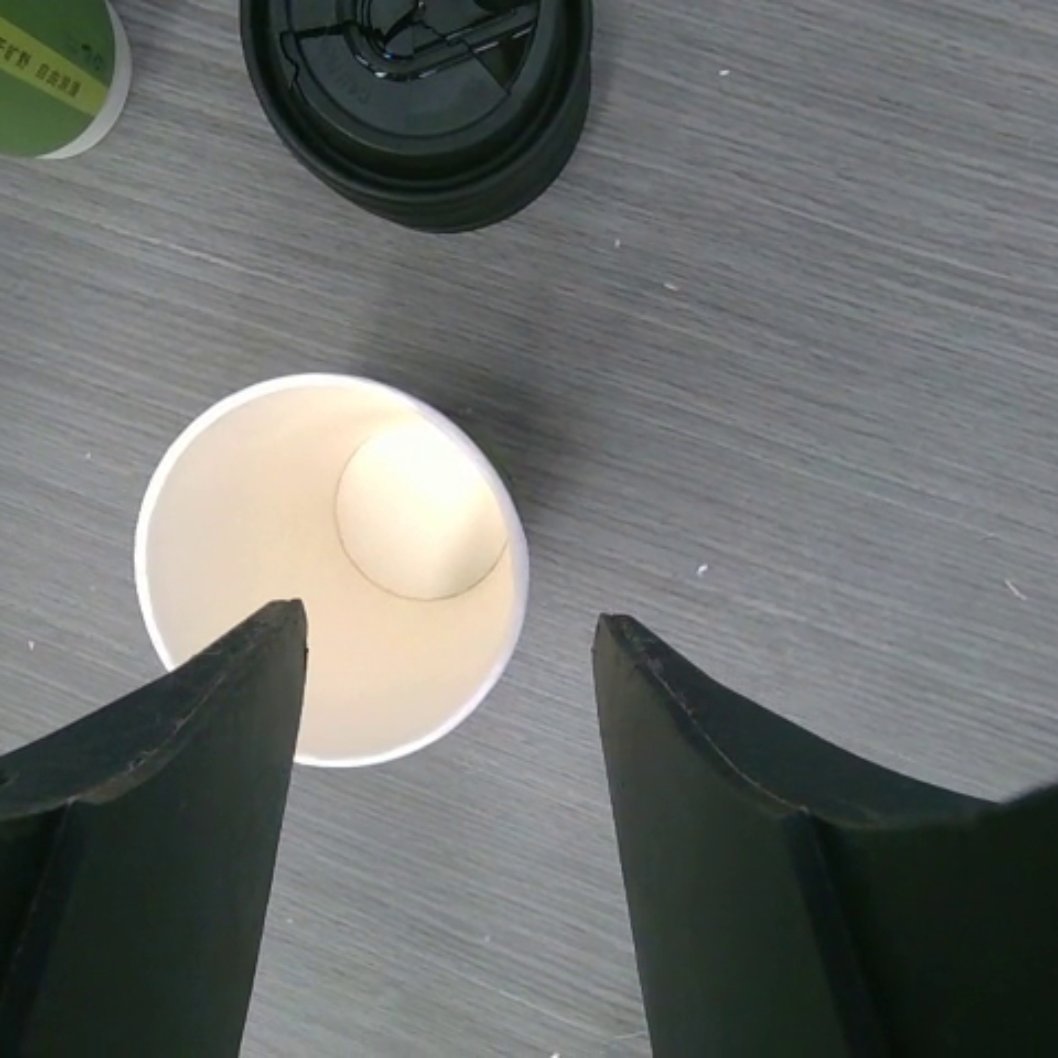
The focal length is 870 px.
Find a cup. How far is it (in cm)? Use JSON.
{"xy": [322, 490], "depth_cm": 27.9}
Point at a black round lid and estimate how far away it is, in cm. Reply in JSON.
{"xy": [417, 104], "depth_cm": 20.9}
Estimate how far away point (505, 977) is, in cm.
31.7
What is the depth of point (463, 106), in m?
0.209
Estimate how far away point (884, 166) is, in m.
0.256
